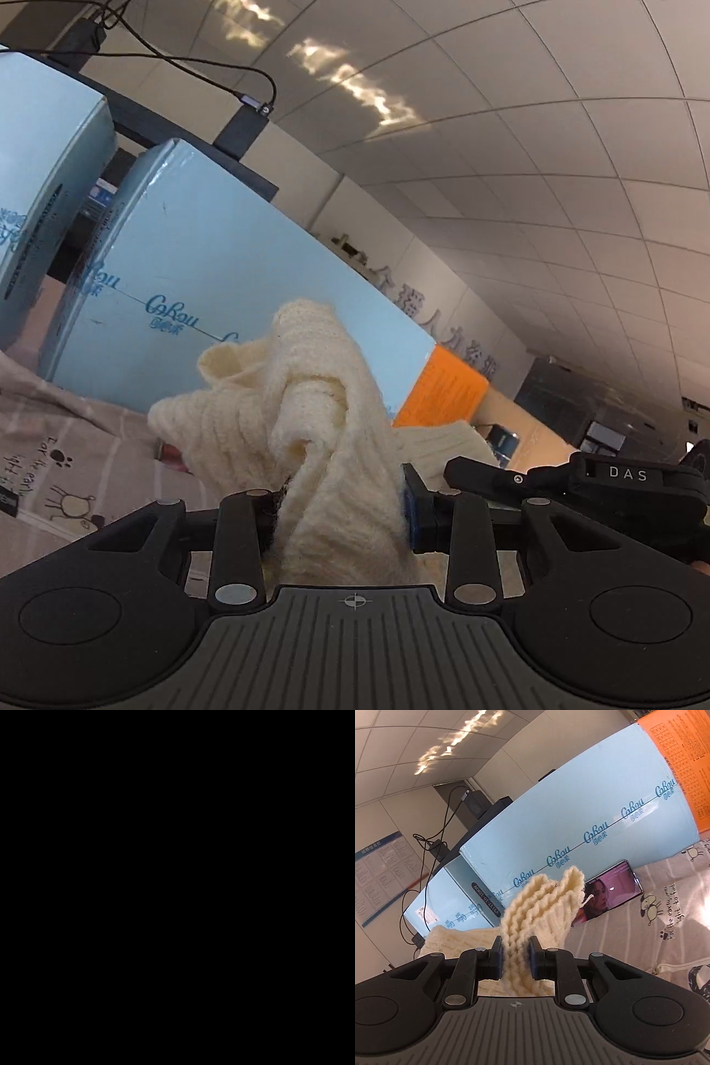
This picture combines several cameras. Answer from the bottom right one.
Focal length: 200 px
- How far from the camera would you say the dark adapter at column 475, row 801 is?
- about 43.6 cm
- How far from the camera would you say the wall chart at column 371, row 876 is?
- about 173.3 cm
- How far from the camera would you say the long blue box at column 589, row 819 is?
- about 34.6 cm
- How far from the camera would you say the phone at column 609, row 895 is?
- about 37.1 cm
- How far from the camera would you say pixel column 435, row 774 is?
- about 271.9 cm
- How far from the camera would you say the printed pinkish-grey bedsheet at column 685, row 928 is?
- about 19.2 cm
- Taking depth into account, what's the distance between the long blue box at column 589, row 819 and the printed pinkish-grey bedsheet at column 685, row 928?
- about 24.4 cm
